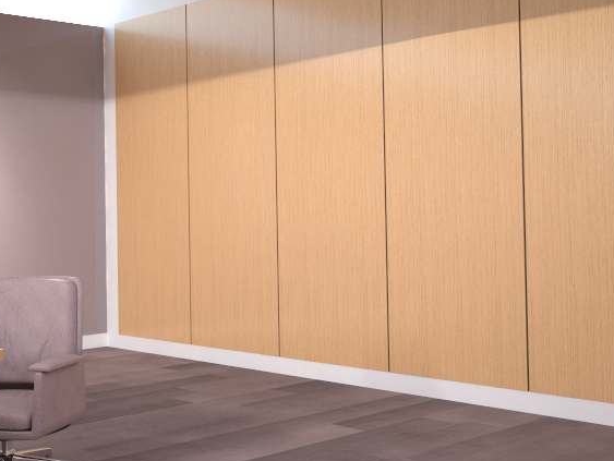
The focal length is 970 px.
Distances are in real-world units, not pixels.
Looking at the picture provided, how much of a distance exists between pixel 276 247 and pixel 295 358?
0.85m

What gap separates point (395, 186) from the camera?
663 cm

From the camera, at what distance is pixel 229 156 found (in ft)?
25.7

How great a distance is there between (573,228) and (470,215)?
0.72 metres

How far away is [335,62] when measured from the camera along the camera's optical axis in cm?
699

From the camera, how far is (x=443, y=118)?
6.33m

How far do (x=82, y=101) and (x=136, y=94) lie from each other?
1.94ft

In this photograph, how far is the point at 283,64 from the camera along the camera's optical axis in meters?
7.37

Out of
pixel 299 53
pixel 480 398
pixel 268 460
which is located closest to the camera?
pixel 268 460

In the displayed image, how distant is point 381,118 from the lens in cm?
670

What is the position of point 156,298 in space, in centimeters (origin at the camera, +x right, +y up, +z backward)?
(-134, -60, -856)

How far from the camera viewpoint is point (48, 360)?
4.08 m

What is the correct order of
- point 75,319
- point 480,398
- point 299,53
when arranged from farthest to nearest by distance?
point 299,53 → point 480,398 → point 75,319

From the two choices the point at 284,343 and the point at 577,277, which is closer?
the point at 577,277

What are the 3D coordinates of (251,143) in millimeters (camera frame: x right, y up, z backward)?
(-442, 693, -7640)

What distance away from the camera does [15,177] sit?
27.7 ft

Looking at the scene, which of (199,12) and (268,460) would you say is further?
(199,12)

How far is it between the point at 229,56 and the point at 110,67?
173 cm

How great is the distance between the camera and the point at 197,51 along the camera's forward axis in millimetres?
8081

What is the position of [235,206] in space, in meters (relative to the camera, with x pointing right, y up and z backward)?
(-0.58, 0.20, -7.80)

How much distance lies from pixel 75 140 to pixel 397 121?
3.58 meters

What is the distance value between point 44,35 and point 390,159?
3793 mm

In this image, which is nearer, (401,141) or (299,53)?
(401,141)
